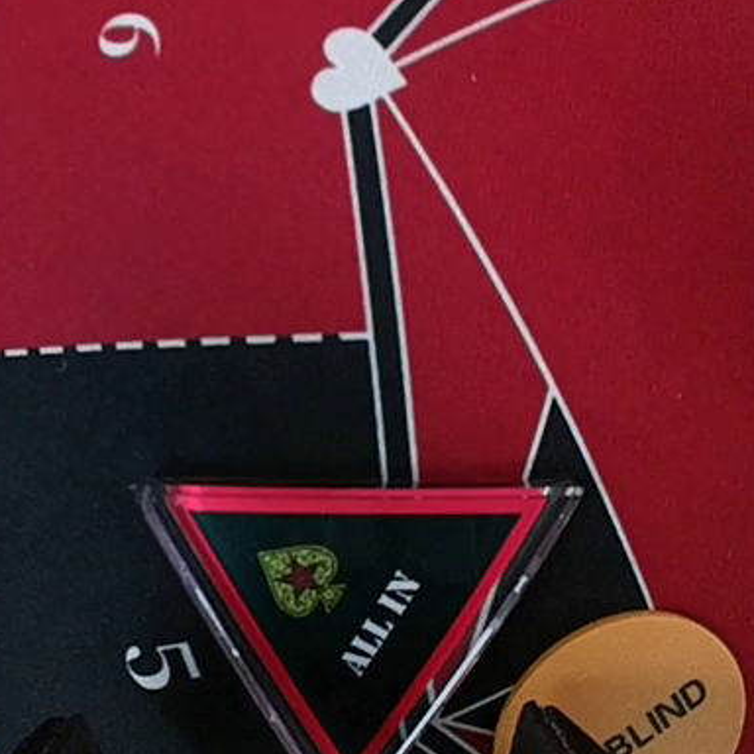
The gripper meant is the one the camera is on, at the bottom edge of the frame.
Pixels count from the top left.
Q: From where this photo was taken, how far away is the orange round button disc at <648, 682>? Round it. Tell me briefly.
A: Maybe 4 in.
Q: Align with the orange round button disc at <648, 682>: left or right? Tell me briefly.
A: Right, I think.
